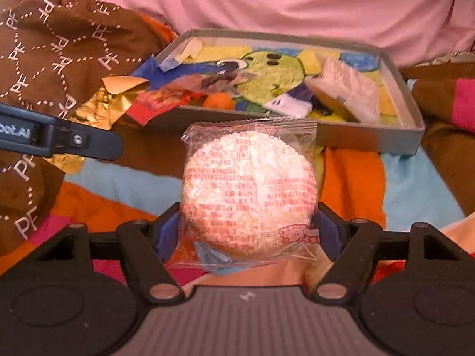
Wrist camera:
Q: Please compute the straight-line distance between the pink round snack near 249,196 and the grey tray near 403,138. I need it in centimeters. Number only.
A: 21.1
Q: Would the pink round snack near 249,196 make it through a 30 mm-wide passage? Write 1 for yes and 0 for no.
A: 0
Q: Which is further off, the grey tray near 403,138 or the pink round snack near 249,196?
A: grey tray
